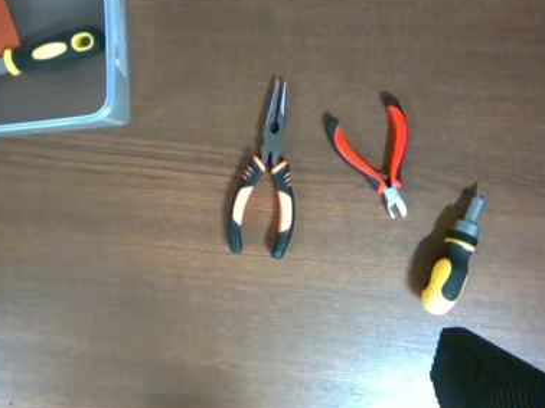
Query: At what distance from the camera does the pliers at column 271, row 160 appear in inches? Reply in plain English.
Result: From the viewpoint of this photo, the pliers at column 271, row 160 is 17 inches away.
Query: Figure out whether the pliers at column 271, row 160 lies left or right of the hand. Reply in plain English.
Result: To bring the tool in line with the pliers at column 271, row 160, nudge it right.
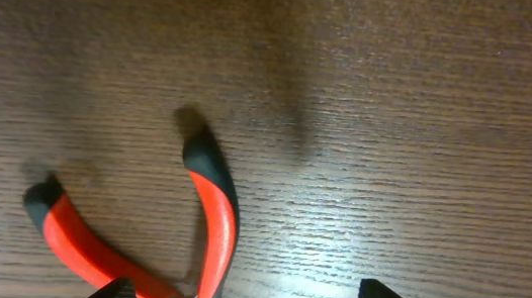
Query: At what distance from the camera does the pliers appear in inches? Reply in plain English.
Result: From the viewpoint of this photo, the pliers is 5 inches away.
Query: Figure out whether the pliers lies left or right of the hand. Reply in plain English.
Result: To bring the tool in line with the pliers, nudge it left.
